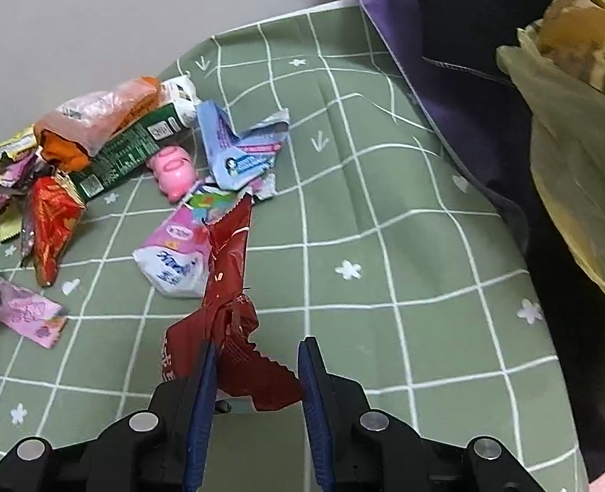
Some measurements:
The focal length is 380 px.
> Estimate how far the spot at (273, 384) lies from the spot at (185, 254) in the physical scene. Tell me briefly.
Estimated: 0.12 m.
> How far away from the viewer does the spot at (559, 320) sit? Tell me briefly.
Approximately 0.18 m.
> What distance is the spot at (451, 296) from the camera at? Answer in a sentence.
The depth is 0.19 m.
> How far does the camera sit from the spot at (119, 469)? Tell me briefly.
0.06 m.
> Work out how far the spot at (273, 384) is from the camera's viewpoint. Tell me briefly.
Approximately 0.12 m.
> Can you tell how far the spot at (185, 254) is from the camera? Tell me briefly.
0.22 m.
